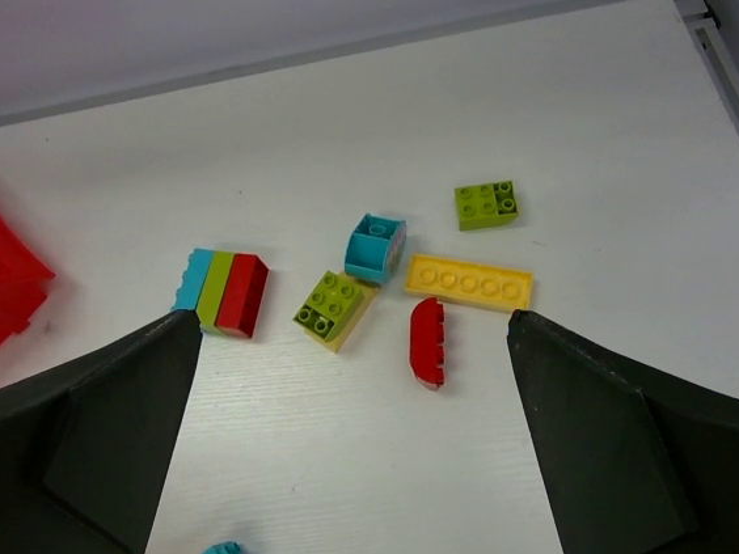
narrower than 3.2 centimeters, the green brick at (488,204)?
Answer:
No.
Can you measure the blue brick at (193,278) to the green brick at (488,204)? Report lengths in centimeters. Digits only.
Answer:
24.6
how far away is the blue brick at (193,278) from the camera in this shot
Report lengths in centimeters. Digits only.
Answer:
42.3
